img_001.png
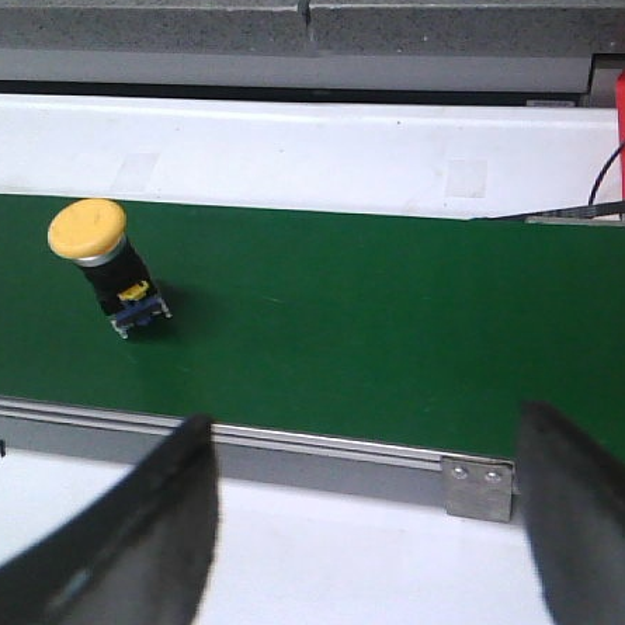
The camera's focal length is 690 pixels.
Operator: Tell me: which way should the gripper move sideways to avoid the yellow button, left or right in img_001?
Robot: right
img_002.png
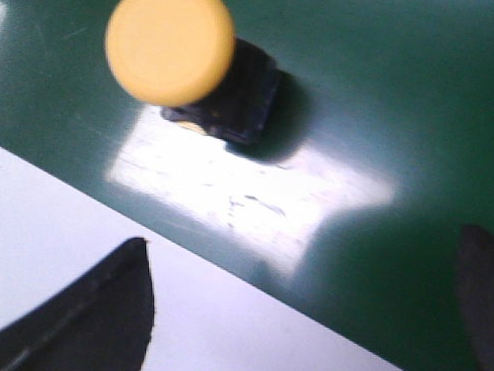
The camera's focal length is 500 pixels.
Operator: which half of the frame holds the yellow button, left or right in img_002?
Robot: left
